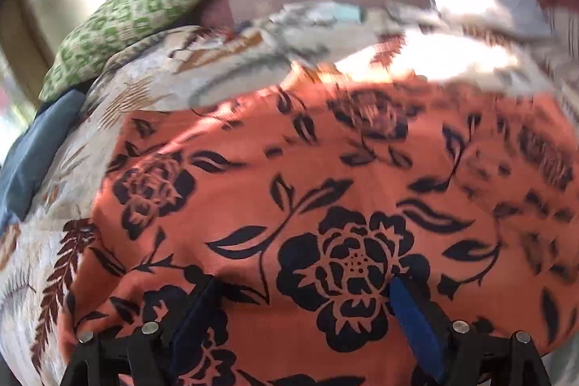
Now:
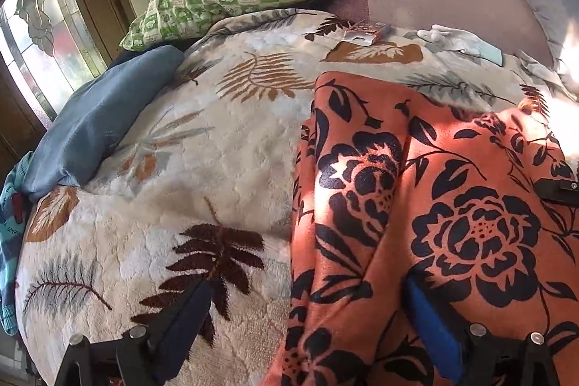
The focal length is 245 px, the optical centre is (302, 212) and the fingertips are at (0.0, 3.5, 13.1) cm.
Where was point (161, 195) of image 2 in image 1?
[55, 210]
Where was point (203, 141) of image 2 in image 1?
[83, 167]
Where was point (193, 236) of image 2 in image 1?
[67, 230]
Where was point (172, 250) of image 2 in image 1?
[59, 242]
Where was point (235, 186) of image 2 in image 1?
[91, 192]
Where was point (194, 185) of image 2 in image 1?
[73, 199]
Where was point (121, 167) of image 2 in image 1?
[42, 199]
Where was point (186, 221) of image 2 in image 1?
[63, 222]
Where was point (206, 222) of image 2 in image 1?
[71, 219]
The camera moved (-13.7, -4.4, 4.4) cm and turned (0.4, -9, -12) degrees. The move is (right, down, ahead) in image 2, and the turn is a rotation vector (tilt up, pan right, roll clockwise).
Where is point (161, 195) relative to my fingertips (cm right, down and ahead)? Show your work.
In image 1: (55, 210)
Lens distortion: too large to triangulate
Estimated depth ≈ 17.9 cm
Right of the camera ≈ -11.8 cm
Down from the camera ≈ -1.4 cm
From the fingertips = (right, down, depth) - fingertips = (-11.8, -1.4, 17.9) - (0.0, 3.5, 13.1) = (-11.8, -4.9, 4.8) cm
Would closing now pinch that exact spot? no
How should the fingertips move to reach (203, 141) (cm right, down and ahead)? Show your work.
In image 1: (83, 167)
Lens distortion: too large to triangulate
Estimated depth ≈ 22.0 cm
Right of the camera ≈ -9.8 cm
Down from the camera ≈ -6.9 cm
From the fingertips = (right, down, depth) - fingertips = (-9.8, -6.9, 22.0) - (0.0, 3.5, 13.1) = (-9.8, -10.4, 8.9) cm
Would closing now pinch that exact spot? no
